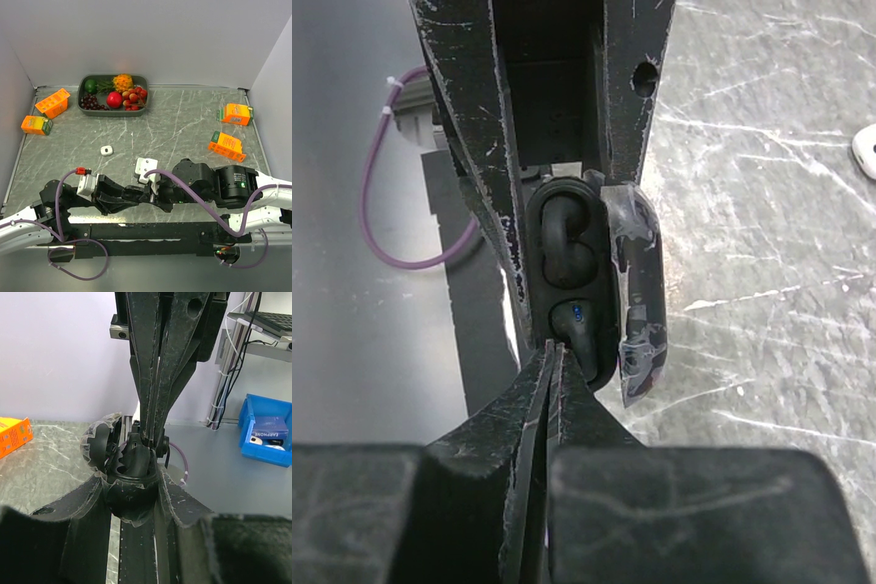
Are the gripper fingertips closer than 0.017 metres to the charging case @ column 573, row 268? no
